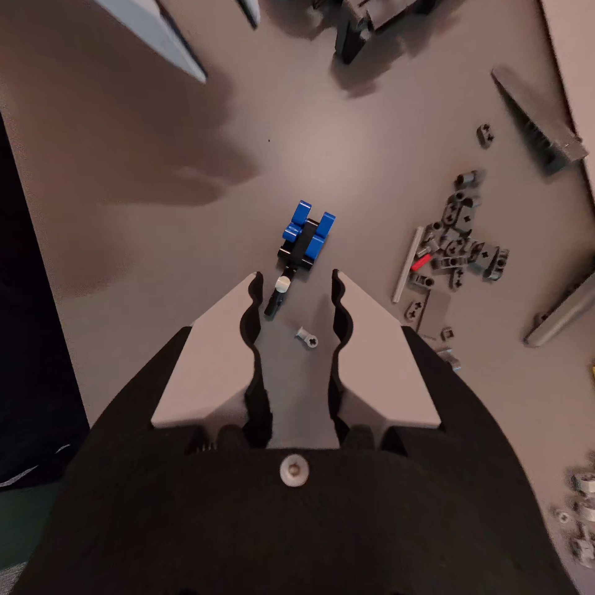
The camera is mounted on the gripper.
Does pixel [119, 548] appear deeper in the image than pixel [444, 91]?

no

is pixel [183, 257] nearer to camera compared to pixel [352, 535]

no

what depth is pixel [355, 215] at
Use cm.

17.7

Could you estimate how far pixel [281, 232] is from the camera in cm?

17.7

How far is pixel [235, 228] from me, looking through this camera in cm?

17.6

